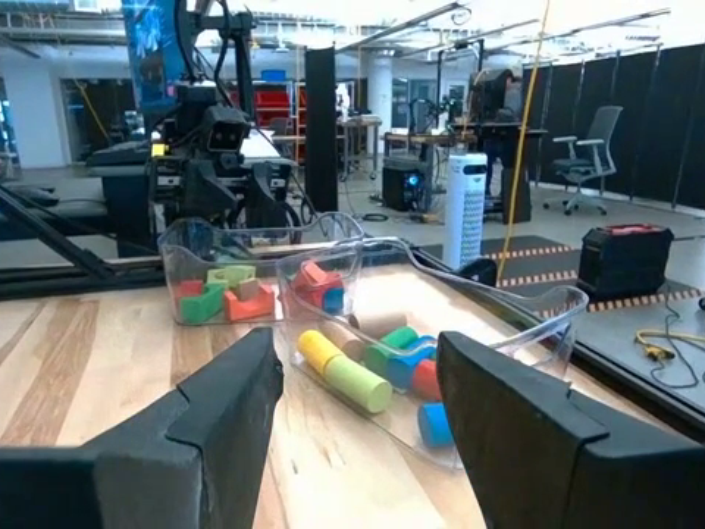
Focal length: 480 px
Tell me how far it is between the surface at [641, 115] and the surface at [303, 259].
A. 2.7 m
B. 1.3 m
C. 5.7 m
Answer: C
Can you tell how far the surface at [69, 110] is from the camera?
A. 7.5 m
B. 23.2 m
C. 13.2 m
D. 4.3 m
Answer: D
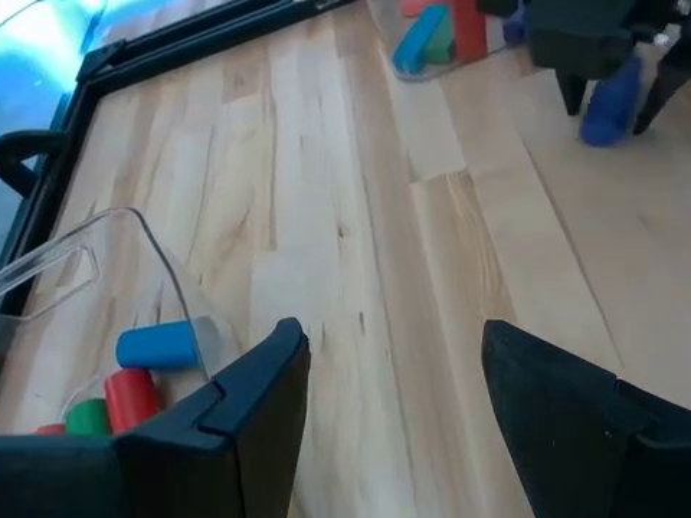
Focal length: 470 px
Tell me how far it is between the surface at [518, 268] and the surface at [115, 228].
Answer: 0.4 m
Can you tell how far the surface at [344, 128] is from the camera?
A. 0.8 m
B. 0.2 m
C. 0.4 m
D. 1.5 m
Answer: C
